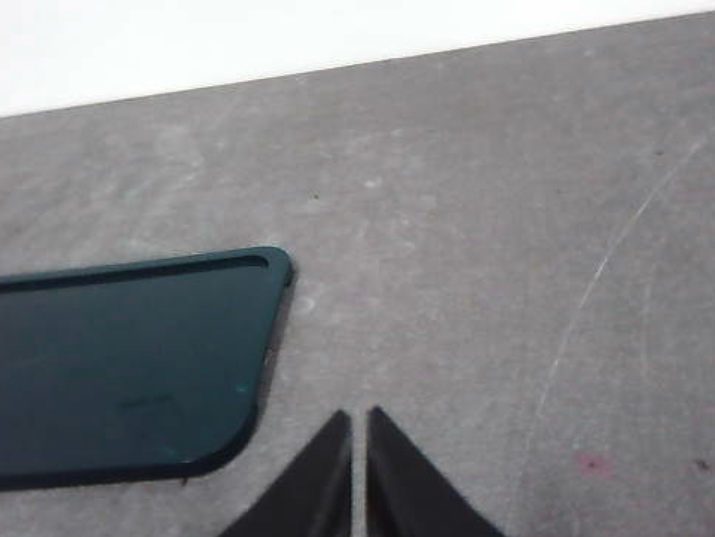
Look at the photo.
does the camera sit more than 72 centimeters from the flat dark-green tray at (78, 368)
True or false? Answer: false
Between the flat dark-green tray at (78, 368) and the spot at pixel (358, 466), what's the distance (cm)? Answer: Somewhere around 16.5 centimeters.
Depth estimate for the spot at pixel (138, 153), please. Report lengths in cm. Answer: Close to 59.2 centimeters.
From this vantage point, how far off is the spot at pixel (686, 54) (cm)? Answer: Roughly 57.3 centimeters.
